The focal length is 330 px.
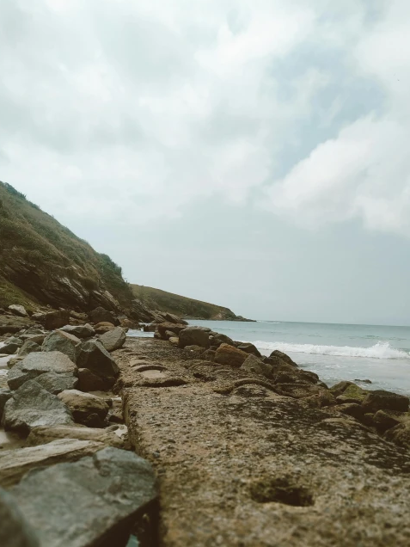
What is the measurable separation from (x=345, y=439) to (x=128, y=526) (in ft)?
4.33

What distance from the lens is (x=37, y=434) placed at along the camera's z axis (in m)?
2.08

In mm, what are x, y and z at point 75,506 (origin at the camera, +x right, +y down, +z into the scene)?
(-423, 763, 1074)

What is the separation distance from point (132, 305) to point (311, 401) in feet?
106

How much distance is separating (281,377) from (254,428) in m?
3.90

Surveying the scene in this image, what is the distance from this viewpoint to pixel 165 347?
780 cm

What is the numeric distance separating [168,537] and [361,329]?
7598cm

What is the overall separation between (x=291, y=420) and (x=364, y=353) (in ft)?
58.8

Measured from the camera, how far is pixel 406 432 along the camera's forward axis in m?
2.74

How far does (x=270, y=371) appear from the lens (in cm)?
602

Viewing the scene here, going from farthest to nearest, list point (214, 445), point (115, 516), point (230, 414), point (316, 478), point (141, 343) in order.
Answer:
1. point (141, 343)
2. point (230, 414)
3. point (214, 445)
4. point (316, 478)
5. point (115, 516)

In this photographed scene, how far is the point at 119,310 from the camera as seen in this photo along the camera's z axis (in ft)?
95.7

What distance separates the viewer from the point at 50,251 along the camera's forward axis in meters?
23.0

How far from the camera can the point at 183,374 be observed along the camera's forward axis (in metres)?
4.10

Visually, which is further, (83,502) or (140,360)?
(140,360)

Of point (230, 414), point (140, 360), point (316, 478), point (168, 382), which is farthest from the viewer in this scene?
point (140, 360)

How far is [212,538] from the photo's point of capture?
3.50 feet

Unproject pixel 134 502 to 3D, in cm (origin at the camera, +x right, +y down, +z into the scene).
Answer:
(-26, 84, 120)

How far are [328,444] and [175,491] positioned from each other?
927mm

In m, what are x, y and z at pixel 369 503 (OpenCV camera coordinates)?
(0.64, 0.90, 1.23)

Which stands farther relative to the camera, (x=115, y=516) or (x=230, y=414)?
(x=230, y=414)

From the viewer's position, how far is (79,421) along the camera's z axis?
264 centimetres
